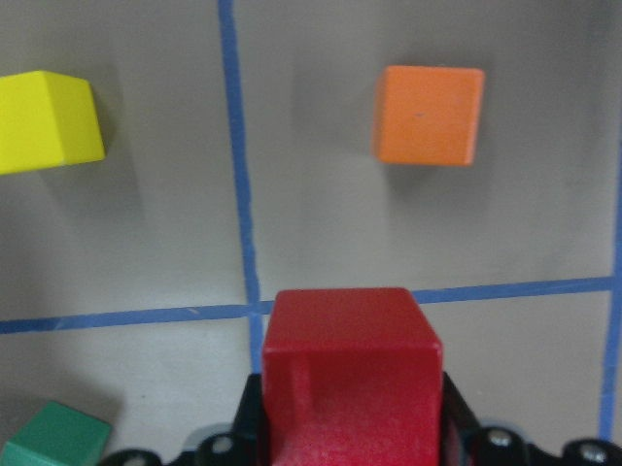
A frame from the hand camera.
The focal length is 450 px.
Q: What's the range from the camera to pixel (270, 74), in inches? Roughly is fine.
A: 11 in.
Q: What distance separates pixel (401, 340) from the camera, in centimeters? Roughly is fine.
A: 12 cm.
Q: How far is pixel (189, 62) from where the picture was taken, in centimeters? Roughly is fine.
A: 28 cm.
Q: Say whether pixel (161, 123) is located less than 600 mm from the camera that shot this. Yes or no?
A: Yes.
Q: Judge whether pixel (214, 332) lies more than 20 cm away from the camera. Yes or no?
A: Yes.
